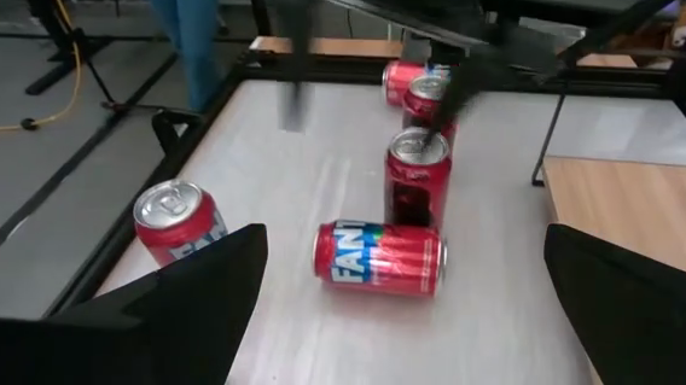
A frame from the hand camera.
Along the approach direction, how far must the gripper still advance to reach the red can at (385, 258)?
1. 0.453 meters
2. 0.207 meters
2.
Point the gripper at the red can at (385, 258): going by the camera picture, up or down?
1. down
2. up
1.
